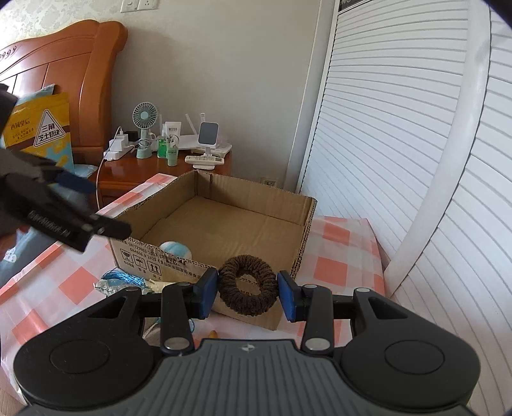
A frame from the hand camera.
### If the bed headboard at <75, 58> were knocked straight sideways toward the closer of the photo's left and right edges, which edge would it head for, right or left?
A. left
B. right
A

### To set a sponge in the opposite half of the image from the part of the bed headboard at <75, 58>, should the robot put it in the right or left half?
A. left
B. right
B

